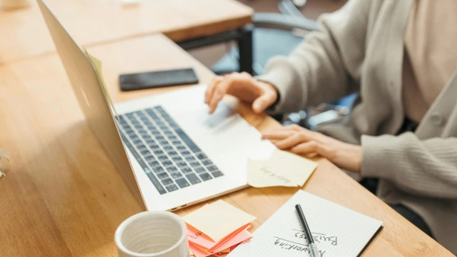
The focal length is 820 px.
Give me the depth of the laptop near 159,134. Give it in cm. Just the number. 119.2
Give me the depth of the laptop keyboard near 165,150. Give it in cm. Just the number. 115.3
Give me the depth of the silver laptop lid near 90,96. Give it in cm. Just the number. 105.9
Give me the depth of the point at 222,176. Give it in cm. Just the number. 110.0
